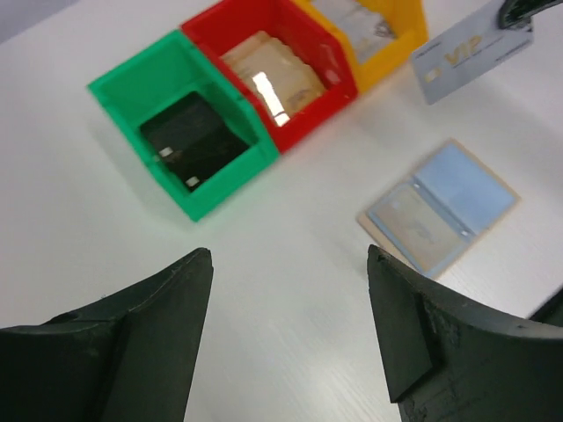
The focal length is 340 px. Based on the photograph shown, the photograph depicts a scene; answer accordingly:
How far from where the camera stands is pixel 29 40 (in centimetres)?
48.9

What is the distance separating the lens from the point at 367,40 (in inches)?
17.08

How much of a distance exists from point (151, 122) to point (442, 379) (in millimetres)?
426

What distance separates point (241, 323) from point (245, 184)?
0.157 metres

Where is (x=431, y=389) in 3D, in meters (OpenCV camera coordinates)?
(0.034, 0.042, 0.080)

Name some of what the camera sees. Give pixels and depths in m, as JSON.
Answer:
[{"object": "orange bin", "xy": [403, 42], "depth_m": 0.408}]

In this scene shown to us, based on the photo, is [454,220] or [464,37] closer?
[464,37]

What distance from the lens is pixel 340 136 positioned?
0.418 m

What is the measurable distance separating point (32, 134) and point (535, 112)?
0.632 meters

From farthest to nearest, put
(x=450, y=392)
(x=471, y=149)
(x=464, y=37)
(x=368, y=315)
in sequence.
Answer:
(x=471, y=149) → (x=368, y=315) → (x=464, y=37) → (x=450, y=392)

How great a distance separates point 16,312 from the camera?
1.212 feet

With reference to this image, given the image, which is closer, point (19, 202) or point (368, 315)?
point (368, 315)

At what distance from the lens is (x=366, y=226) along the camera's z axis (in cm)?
38.1

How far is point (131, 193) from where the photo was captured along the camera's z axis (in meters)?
0.407

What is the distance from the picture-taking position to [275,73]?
42.4 centimetres

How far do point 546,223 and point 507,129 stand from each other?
120 millimetres

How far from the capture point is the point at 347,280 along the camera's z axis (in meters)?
0.365

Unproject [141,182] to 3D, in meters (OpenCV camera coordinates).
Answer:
(-0.174, -0.035, 0.411)
